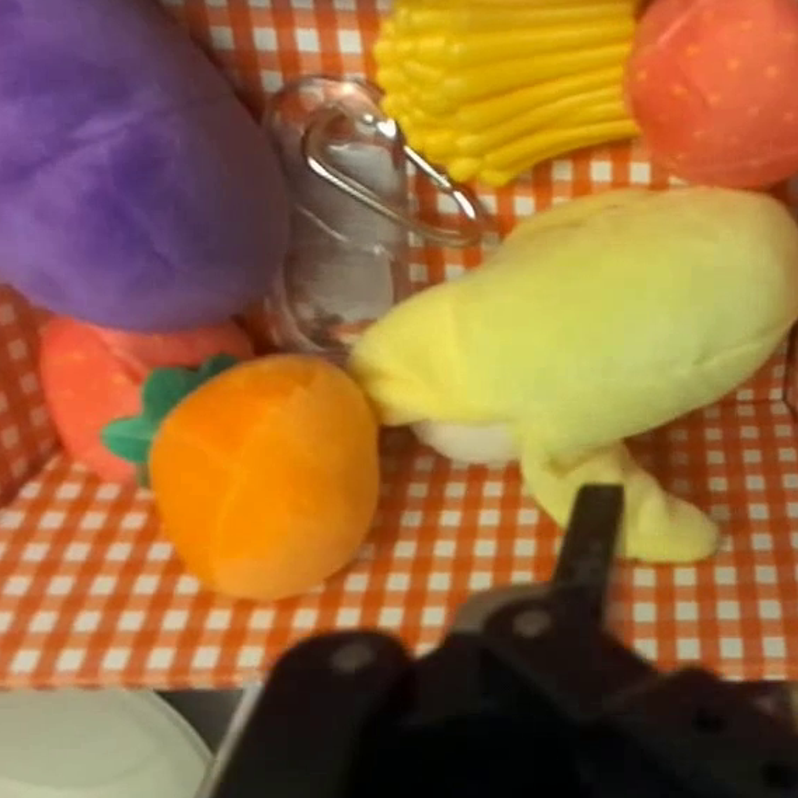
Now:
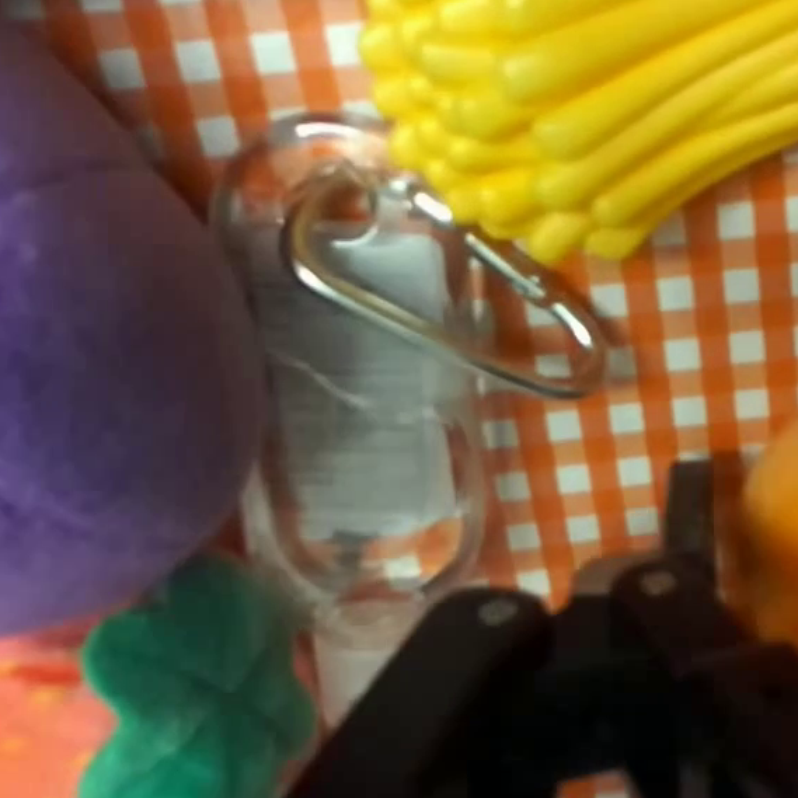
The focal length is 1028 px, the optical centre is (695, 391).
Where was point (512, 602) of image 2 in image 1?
on the gripper
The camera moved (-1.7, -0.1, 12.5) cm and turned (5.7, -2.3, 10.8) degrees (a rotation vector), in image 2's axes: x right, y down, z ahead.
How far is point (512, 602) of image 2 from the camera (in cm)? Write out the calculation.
Same point in image 1: it moves with the camera, so can't triangulate
Depth by eye ≈ 11.7 cm
